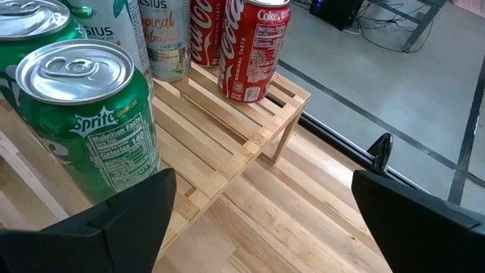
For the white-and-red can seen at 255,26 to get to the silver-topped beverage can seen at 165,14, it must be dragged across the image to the left.
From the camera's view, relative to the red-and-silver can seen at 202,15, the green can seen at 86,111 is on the left.
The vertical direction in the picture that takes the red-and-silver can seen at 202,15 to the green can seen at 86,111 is down.
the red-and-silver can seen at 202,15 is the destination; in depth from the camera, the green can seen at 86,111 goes farther
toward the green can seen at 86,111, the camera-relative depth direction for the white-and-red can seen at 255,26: closer
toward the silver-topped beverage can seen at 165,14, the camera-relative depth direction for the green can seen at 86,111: farther
